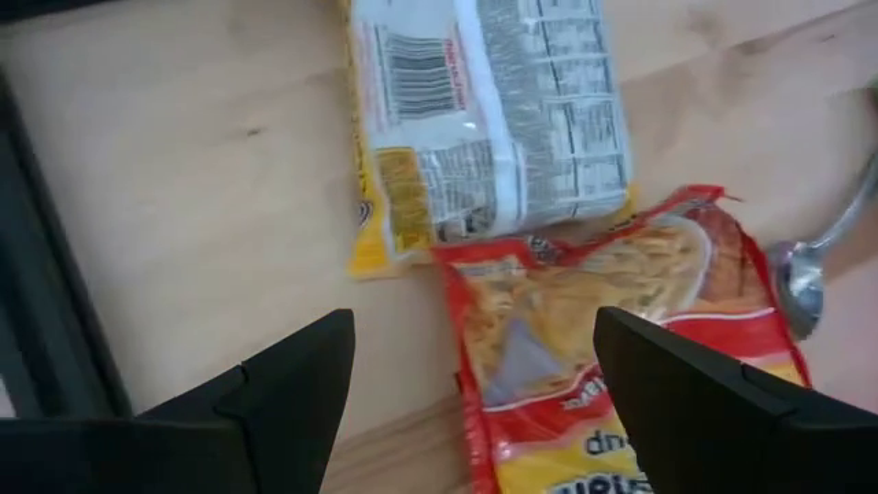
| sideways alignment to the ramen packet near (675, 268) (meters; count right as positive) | +0.073 |
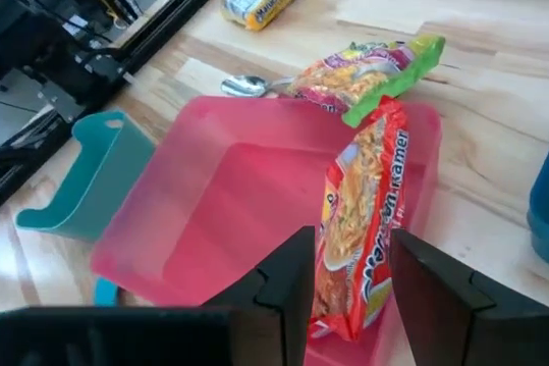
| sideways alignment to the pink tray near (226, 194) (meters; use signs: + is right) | -0.113 |
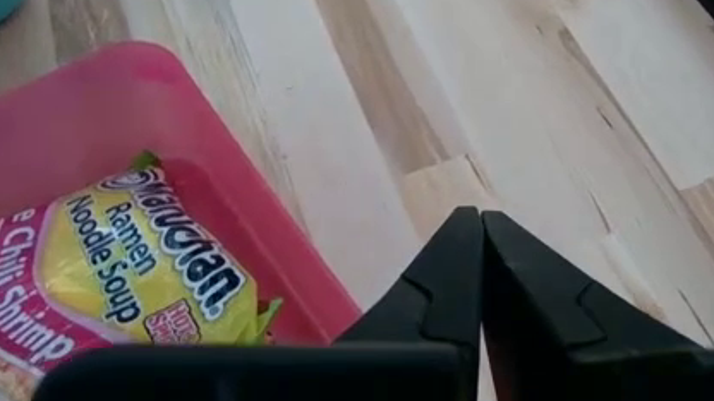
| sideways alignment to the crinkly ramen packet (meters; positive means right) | -0.113 |
